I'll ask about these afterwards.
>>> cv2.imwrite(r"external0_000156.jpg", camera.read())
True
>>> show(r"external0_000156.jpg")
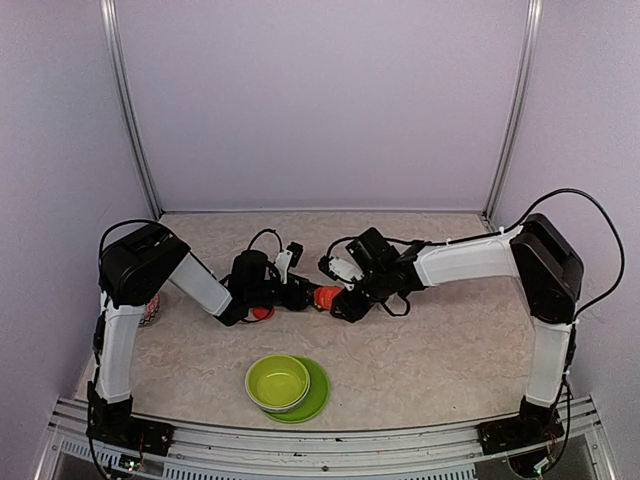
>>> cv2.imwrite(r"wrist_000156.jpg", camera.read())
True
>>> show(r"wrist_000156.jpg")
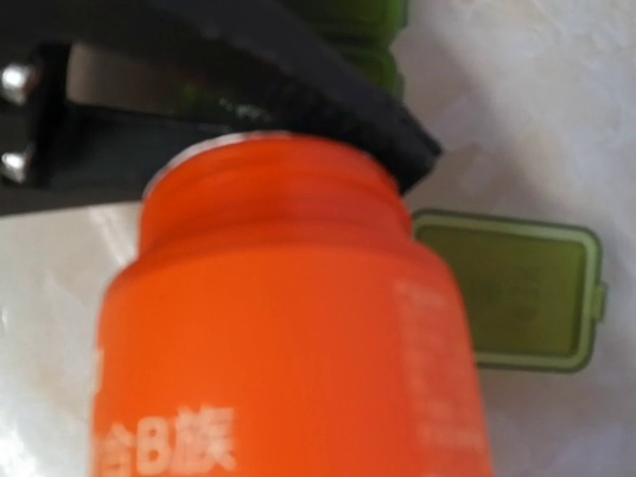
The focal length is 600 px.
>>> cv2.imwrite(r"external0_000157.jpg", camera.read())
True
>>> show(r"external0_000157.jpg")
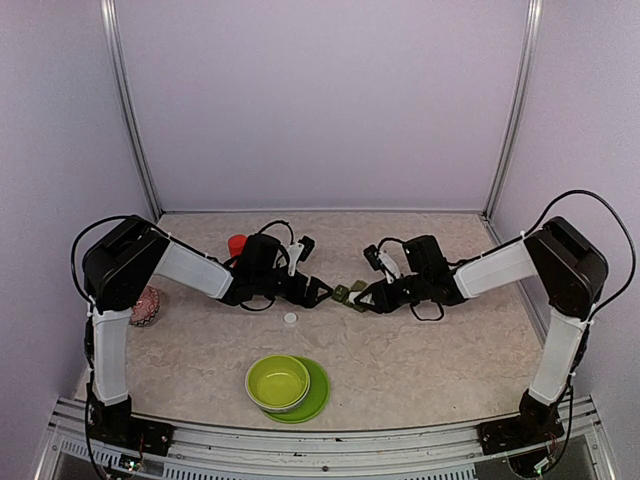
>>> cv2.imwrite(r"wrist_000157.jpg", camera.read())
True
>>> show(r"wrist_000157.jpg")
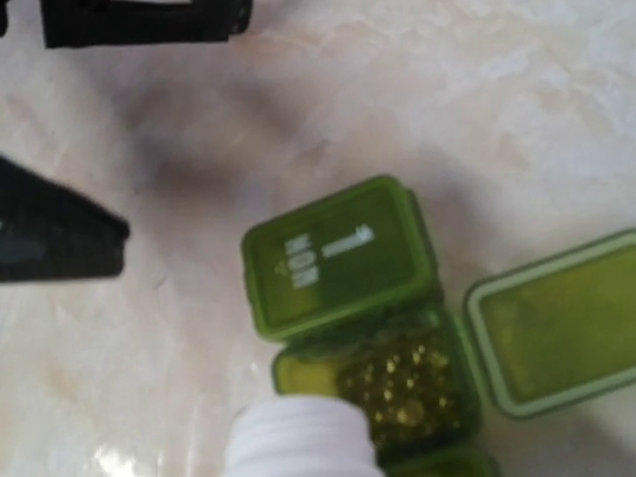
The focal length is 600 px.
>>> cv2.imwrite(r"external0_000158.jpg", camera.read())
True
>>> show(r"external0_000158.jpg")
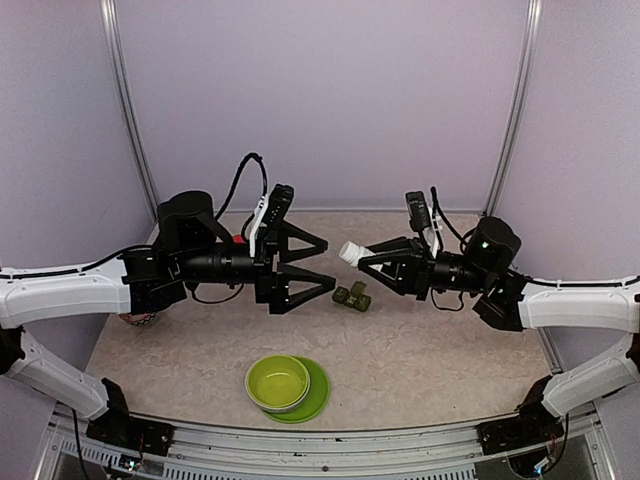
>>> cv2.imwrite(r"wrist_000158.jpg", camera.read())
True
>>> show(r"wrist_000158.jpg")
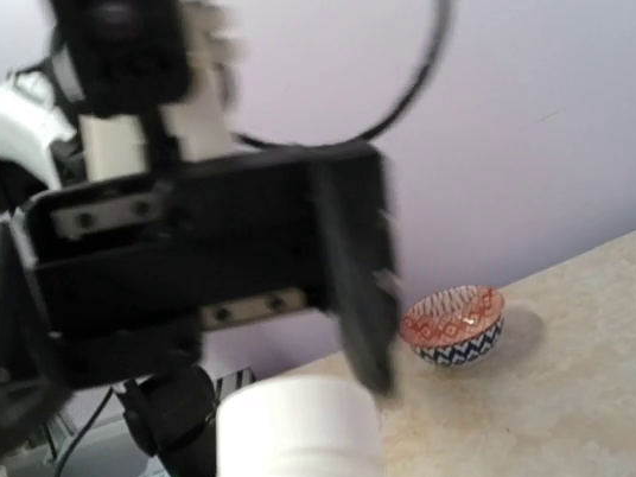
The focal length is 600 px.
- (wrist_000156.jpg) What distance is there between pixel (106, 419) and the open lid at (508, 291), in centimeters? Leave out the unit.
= 7.9
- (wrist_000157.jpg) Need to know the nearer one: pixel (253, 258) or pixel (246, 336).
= pixel (253, 258)
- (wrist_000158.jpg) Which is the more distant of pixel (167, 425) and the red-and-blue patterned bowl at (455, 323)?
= red-and-blue patterned bowl at (455, 323)
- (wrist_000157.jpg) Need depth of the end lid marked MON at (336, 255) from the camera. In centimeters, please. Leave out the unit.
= 12.8
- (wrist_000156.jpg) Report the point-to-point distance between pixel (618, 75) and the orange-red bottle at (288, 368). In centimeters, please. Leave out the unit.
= 12.6
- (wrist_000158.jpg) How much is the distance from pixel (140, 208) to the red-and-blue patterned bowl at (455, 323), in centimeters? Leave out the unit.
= 54.9
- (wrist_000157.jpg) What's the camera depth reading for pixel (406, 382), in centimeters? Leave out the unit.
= 11.6
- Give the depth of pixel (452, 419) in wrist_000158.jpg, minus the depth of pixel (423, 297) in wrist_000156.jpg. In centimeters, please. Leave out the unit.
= 50.3
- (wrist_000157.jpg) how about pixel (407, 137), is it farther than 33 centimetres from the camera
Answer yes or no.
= no
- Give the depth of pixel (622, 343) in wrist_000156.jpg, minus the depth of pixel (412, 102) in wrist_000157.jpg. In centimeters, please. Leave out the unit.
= -3.6
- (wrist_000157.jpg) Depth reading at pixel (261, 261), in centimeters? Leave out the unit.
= 13.5
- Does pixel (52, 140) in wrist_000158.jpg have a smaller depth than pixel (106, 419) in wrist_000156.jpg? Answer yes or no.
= no
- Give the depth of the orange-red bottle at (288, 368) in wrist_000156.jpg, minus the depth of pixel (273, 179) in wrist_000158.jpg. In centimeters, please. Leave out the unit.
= -13.4
